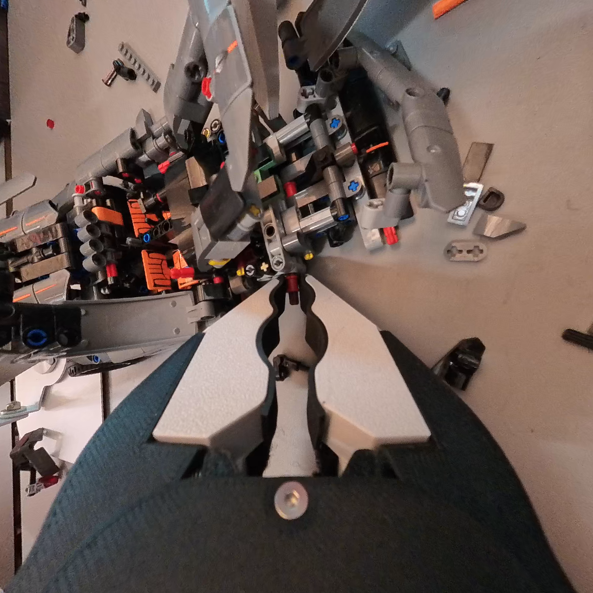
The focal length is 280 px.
- Euclidean distance the point at (83, 379) to the point at (145, 462) (centimeters): 25.1
- real distance the point at (523, 279) to the point at (5, 170) (centimeters): 51.8
- the point at (89, 413) distance from lens (centimeters): 23.9
- further back: the point at (145, 462) or the point at (523, 279): point at (523, 279)
- sensor-to-point at (5, 170) distance (centimeters): 33.9
